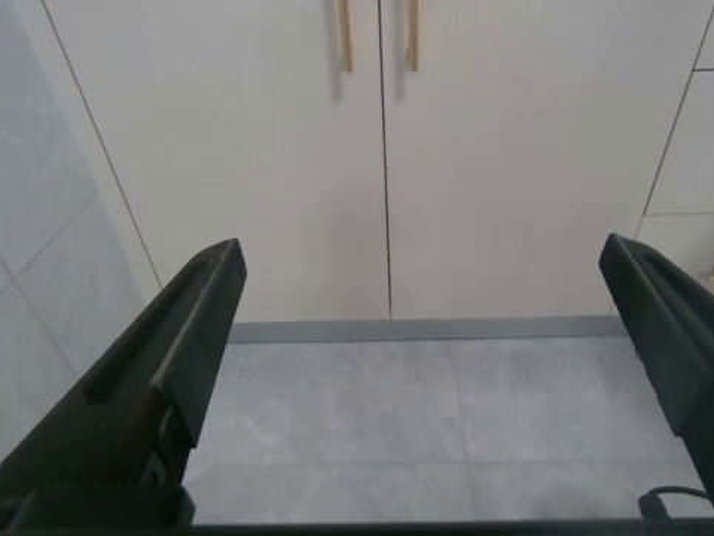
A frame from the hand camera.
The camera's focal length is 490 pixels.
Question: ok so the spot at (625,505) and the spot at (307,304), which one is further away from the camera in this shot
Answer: spot at (307,304)

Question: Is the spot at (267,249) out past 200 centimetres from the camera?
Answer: no

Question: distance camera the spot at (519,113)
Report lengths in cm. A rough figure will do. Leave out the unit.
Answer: 65

